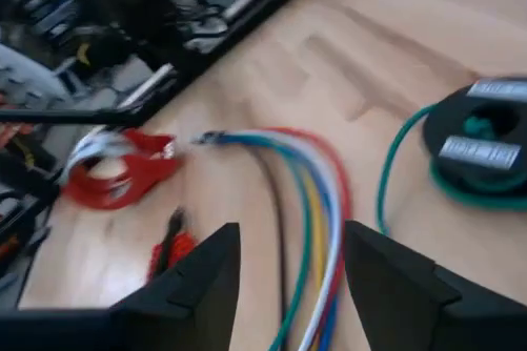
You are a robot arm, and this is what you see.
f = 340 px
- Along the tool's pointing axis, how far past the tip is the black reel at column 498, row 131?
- 0.088m
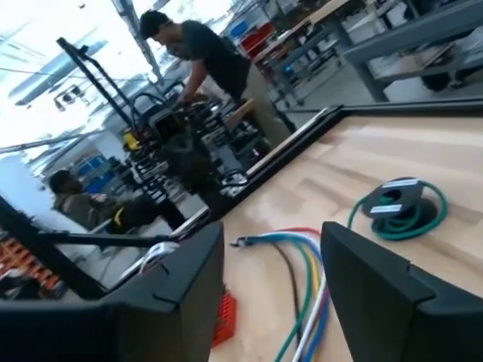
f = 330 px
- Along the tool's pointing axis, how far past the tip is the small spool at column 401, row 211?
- 0.198m
